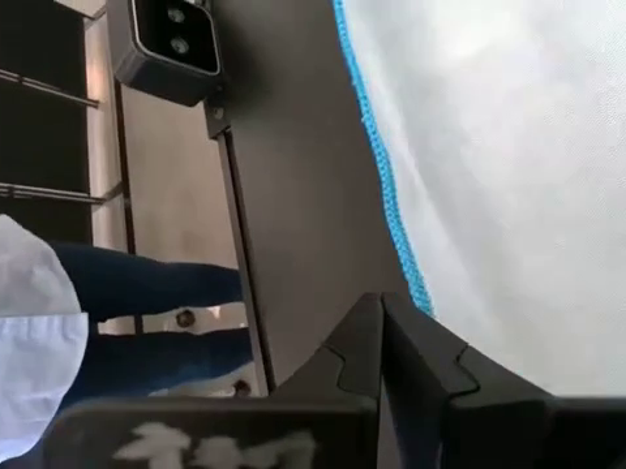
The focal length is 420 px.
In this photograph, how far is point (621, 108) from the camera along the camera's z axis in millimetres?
111

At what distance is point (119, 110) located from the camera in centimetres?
216.4

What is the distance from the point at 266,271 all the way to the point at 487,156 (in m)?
0.108

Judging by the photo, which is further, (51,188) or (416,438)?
(51,188)

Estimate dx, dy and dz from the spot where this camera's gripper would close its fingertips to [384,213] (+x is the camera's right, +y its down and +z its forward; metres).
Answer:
(0.010, -0.027, 0.049)

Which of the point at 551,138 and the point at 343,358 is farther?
the point at 551,138

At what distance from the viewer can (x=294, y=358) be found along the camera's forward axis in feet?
0.597

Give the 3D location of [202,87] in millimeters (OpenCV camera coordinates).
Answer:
(-56, -75, 220)

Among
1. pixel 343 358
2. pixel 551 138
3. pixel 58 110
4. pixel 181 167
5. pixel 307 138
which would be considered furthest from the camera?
pixel 58 110

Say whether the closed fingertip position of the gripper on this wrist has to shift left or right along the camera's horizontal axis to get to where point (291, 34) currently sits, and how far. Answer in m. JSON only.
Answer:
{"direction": "left", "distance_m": 0.027}

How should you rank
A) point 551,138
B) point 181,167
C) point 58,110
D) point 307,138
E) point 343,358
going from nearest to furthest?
point 343,358 → point 551,138 → point 307,138 → point 181,167 → point 58,110

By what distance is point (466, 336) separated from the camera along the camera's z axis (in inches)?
4.97

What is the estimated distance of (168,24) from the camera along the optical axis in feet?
0.686

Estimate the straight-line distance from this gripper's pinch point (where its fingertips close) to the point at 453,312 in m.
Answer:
0.035

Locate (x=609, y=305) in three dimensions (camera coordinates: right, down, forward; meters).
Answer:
(0.081, 0.019, 0.109)

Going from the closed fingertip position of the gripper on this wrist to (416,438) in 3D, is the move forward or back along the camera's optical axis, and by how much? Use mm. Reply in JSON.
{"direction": "back", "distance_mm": 37}

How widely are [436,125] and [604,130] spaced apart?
0.051 m

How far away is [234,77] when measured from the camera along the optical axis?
0.725ft

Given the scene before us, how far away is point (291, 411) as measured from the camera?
3.4 centimetres

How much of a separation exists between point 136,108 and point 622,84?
221.2cm

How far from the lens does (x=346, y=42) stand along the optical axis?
173mm

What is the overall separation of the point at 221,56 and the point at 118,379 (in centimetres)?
71.6

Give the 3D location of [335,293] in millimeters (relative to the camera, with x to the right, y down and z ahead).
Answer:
(9, 24, 170)

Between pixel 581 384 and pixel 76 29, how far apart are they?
2.727 metres

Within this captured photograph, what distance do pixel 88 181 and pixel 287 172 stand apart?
7.407 ft

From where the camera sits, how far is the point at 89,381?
0.728 metres
